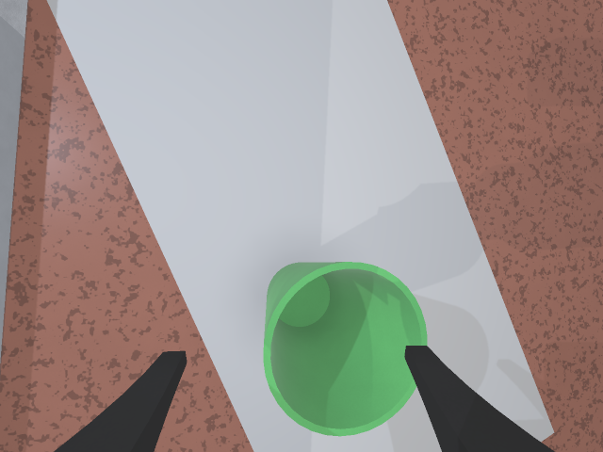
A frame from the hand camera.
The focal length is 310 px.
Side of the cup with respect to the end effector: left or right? My answer: right.
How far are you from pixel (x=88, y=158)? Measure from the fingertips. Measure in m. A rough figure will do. About 0.20 metres straight-line.
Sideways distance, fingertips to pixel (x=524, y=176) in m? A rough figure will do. Something like 0.21 metres right.
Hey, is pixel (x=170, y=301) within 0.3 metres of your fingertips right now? yep
